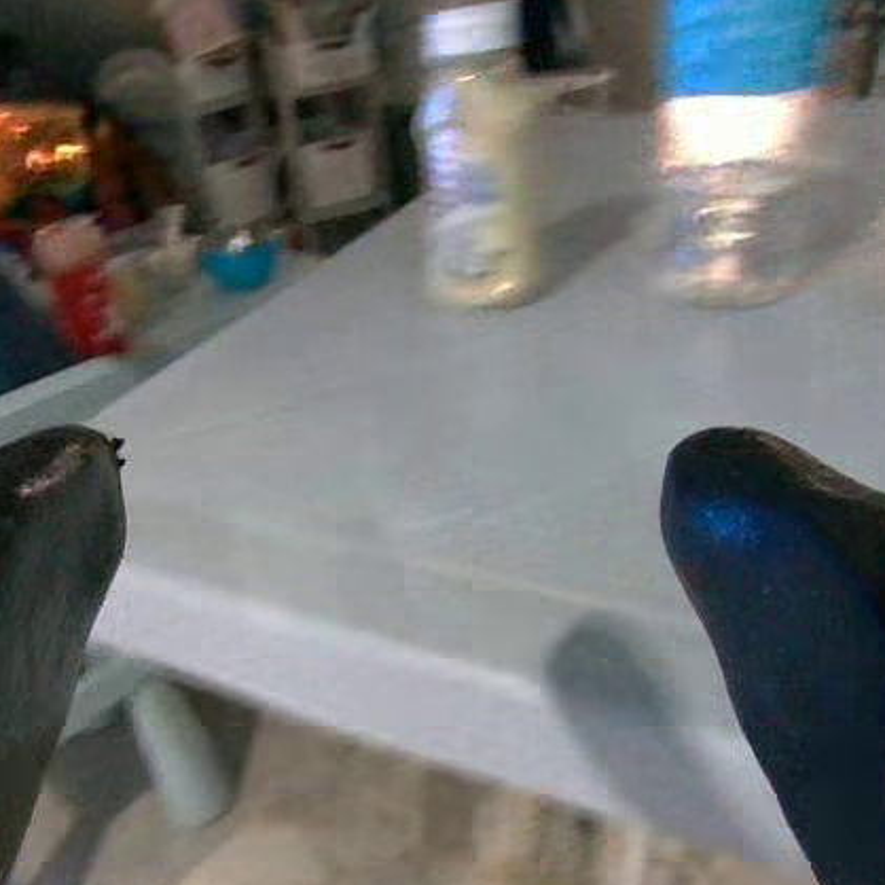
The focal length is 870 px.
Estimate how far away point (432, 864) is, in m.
0.938
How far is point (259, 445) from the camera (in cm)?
34.2
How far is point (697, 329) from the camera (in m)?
0.384
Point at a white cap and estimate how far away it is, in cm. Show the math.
Location: (471, 30)
Edges: (422, 38), (519, 23)
Apparent size = sqrt((519 - 422)**2 + (38 - 23)**2) = 98 px
Actual size ~ 4.4 cm
Depth = focal length * actual size / apparent size = 870 * 4.4 / 98 = 39.1 cm
